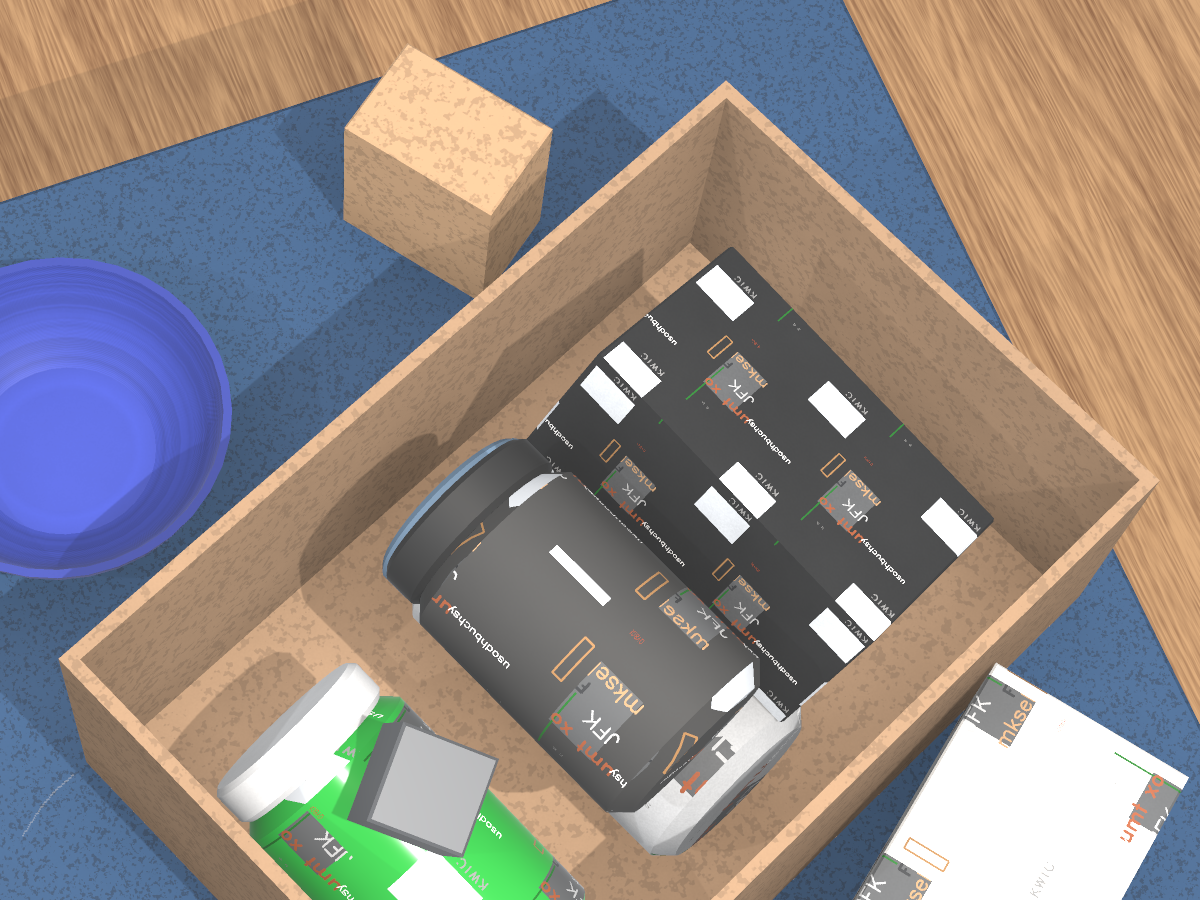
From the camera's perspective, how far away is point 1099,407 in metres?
2.063

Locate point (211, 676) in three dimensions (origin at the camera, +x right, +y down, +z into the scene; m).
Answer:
(-0.136, 0.079, 1.103)

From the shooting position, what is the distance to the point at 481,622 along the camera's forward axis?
98.1cm

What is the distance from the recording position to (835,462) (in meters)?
1.023

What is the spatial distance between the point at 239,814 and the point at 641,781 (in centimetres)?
13.8

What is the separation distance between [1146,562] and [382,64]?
60.5 cm

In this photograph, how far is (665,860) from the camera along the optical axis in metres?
1.092

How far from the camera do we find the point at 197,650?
1.076 meters

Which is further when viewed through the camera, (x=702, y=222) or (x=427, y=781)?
(x=702, y=222)

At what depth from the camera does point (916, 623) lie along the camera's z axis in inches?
44.54

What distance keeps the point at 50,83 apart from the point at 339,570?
104.4 cm

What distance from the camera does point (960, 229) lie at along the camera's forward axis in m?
2.102

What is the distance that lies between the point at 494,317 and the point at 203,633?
0.480ft

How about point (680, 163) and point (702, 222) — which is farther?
point (702, 222)

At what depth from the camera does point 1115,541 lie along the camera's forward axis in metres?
1.080

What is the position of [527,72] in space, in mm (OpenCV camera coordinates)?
(-28, -144, 1203)

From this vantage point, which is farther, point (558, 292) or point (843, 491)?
point (558, 292)

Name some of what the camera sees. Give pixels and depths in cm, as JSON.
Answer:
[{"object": "jar", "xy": [573, 625], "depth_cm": 97.3}, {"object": "box", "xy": [762, 476], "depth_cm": 100.6}]
